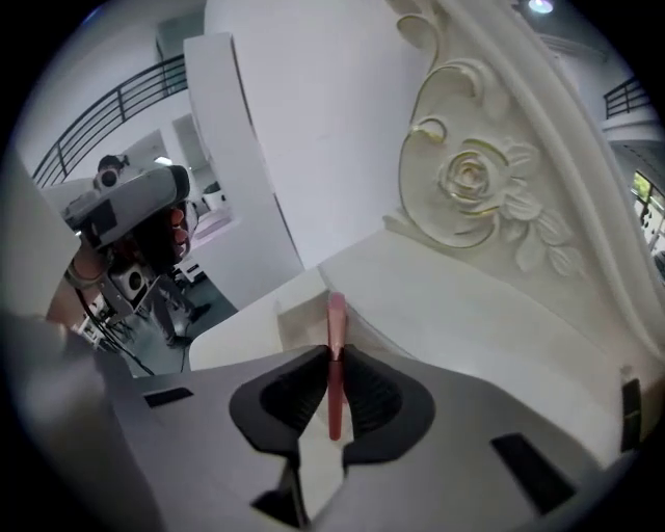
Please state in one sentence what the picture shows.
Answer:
The picture shows a gripper grasping a slender reddish-pink object in front of a white, ornately carved piece of furniture in a bright interior.
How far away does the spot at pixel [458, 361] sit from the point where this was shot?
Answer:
88 mm.
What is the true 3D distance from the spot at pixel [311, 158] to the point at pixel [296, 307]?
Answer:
428 mm.
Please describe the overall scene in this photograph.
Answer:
A gripper with black jaws holds a slender reddish-pink object above a white surface. Beside it stands an ornate white frame with carved floral decoration, surrounding what appears to be a mirror that reflects a gripper device. The surroundings are a bright indoor space with white walls and dark railings on an upper level.
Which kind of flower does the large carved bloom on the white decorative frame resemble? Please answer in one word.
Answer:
Rose
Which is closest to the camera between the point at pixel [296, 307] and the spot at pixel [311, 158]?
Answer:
The point at pixel [296, 307].
